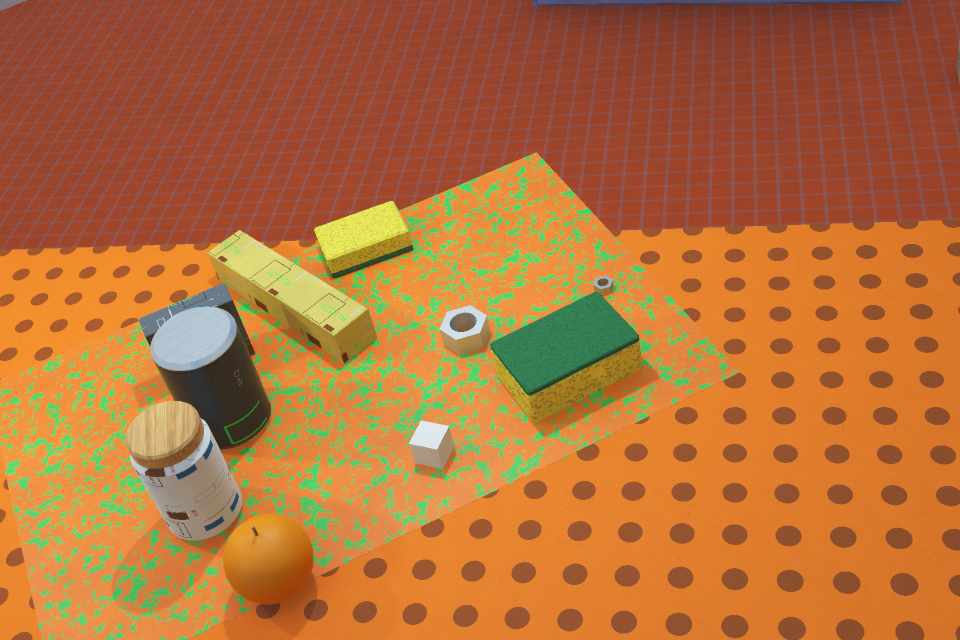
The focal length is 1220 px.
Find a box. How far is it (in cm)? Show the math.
Location: (293, 296)
Edges: (277, 317), (307, 272)
Size in pixels = √((307 - 277)² + (317 - 272)²) = 54 px
Physical size ≈ 5.2 cm
Depth = focal length × physical size / size in pixels = 1220 × 5.2 / 54 = 117.5 cm
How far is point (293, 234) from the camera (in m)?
2.521
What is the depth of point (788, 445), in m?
0.963
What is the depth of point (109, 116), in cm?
297.7
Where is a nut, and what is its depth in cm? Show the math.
Location: (462, 322)
Edges: (442, 336), (488, 323)
Size in pixels = √((488 - 442)² + (336 - 323)²) = 48 px
Physical size ≈ 4.3 cm
Depth = focal length × physical size / size in pixels = 1220 × 4.3 / 48 = 109.3 cm
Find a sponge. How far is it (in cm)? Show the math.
Location: (363, 239)
Edges: (323, 253), (405, 224)
Size in pixels = √((405 - 323)² + (253 - 224)²) = 87 px
Physical size ≈ 8.5 cm
Depth = focal length × physical size / size in pixels = 1220 × 8.5 / 87 = 119.2 cm
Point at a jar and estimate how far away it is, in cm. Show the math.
Location: (183, 470)
Edges: (151, 406), (215, 534)
Size in pixels = √((215 - 151)² + (534 - 406)²) = 143 px
Physical size ≈ 11.8 cm
Depth = focal length × physical size / size in pixels = 1220 × 11.8 / 143 = 100.7 cm
